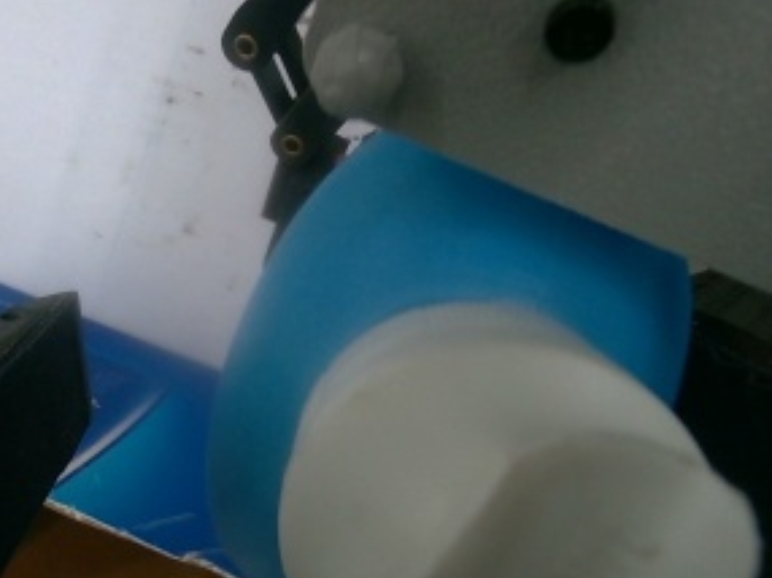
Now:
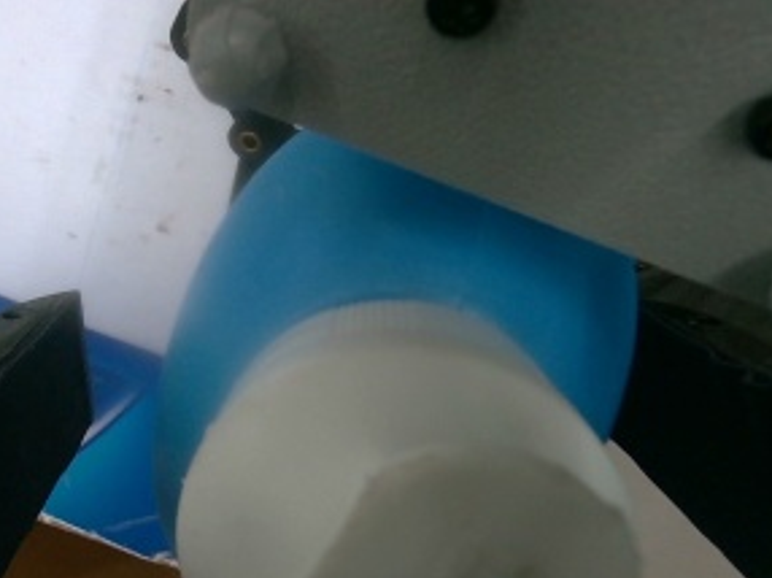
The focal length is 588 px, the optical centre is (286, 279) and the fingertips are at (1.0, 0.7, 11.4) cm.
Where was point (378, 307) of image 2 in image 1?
[465, 309]
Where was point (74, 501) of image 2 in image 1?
[103, 498]
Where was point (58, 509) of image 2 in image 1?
[88, 506]
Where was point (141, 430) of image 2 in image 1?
[167, 430]
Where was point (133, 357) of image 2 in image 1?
[156, 357]
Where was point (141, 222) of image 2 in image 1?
[167, 224]
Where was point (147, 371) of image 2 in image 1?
[172, 371]
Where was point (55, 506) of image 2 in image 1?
[84, 503]
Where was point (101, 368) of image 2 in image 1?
[126, 368]
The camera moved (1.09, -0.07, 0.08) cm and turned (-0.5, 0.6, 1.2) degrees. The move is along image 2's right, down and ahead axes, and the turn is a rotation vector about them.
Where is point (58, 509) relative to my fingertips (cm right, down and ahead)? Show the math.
Same point in image 1: (88, 506)
Lens distortion: small
With the camera's turn undone = (88, 506) rotated by (0.5, -0.6, -1.2) degrees = (87, 505)
Parallax in x = 87 - 58 = 29 px
Pixels from centre = 87 - 286 = -199 px
Depth = (focal length * move right - pixels from centre * move ahead) / parallax = (588 * 1.09 - (-199) * 0.08) / 29 = (640.92 - (-15.92)) / 29 = 656.84 / 29 = 22.6 cm
Right of the camera = (x - centre x) * depth / focal length = (58 - 286) * 22.6 / 588 = -8.8 cm
Down from the camera = (y - centre y) * depth / focal length = (509 - 279) * 22.6 / 588 = 8.8 cm
From the fingertips = (right, down, depth) - fingertips = (-8.8, 8.8, 22.6) - (1.0, 0.7, 11.4) = (-9.8, 8.1, 11.2) cm
Between the fingers? no
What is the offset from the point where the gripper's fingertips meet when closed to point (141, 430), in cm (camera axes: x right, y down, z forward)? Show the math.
Same point in image 1: (167, 430)
Lens distortion: small
With the camera's turn undone = (167, 430) rotated by (0.5, -0.6, -1.2) degrees = (164, 427)
Parallax in x = 164 - 141 = 23 px
Pixels from centre = 164 - 286 = -122 px
Depth = (focal length * move right - pixels from centre * move ahead) / parallax = (588 * 1.09 - (-122) * 0.08) / 23 = (640.92 - (-9.76)) / 23 = 650.68 / 23 = 28.3 cm
Right of the camera = (x - centre x) * depth / focal length = (141 - 286) * 28.3 / 588 = -7.0 cm
Down from the camera = (y - centre y) * depth / focal length = (430 - 279) * 28.3 / 588 = 7.3 cm
From the fingertips = (right, down, depth) - fingertips = (-7.0, 7.3, 28.3) - (1.0, 0.7, 11.4) = (-8.0, 6.6, 16.9) cm
Between the fingers? no
